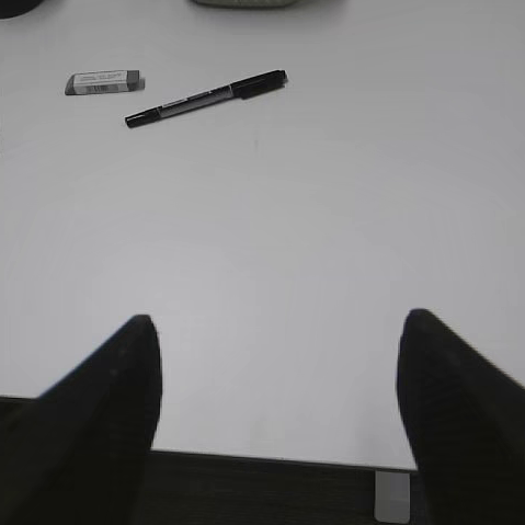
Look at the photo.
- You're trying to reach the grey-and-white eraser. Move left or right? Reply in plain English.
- In the photo, the grey-and-white eraser is found to the left of the gripper.
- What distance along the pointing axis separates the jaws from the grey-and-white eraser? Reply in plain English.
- The remaining forward travel before the fingers are even with the grey-and-white eraser is 0.370 m.
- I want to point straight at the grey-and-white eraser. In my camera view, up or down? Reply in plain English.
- Going by the hand-eye camera, the hand must shift toward the grey-and-white eraser up.
